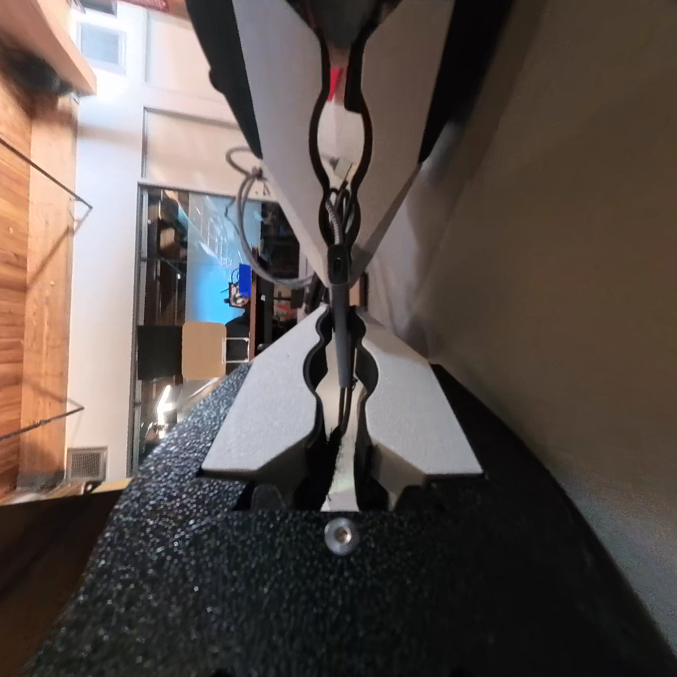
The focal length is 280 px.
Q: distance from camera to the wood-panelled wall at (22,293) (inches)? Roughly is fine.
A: 124 in
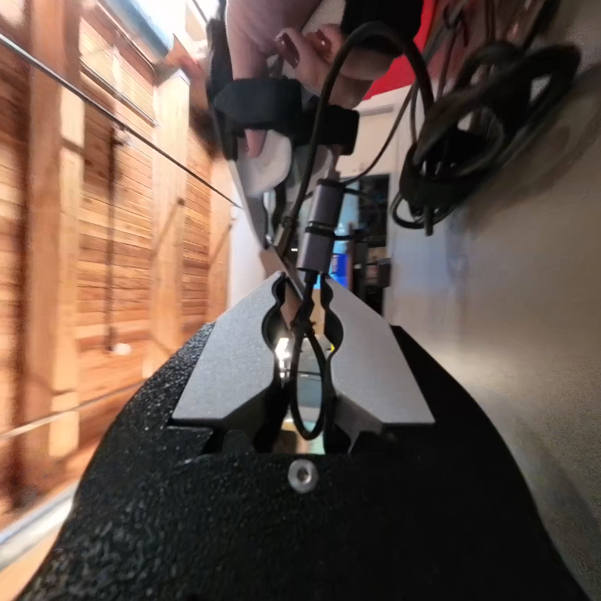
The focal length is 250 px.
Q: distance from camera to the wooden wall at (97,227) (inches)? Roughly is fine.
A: 103 in
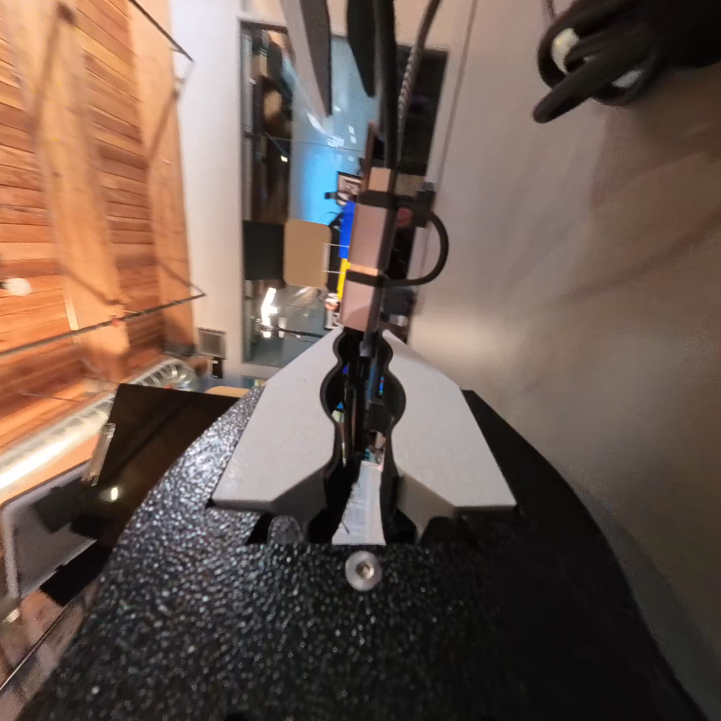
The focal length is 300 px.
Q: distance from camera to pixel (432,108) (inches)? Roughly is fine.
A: 129 in
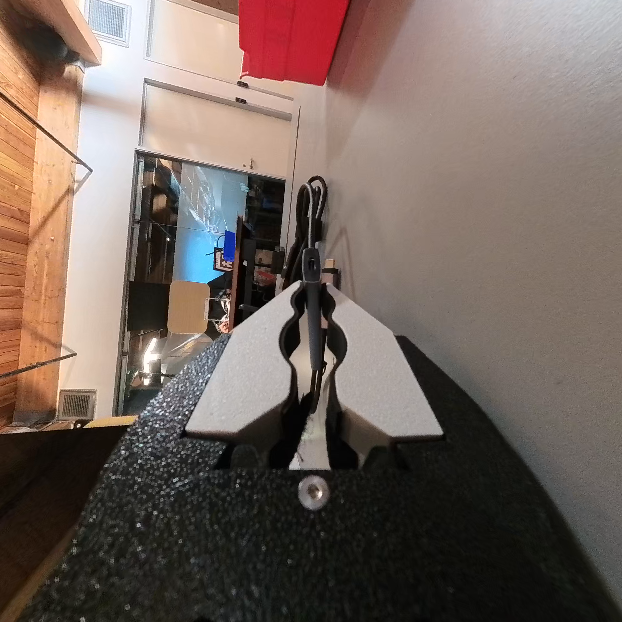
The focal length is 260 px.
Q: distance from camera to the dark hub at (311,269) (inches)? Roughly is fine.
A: 5 in
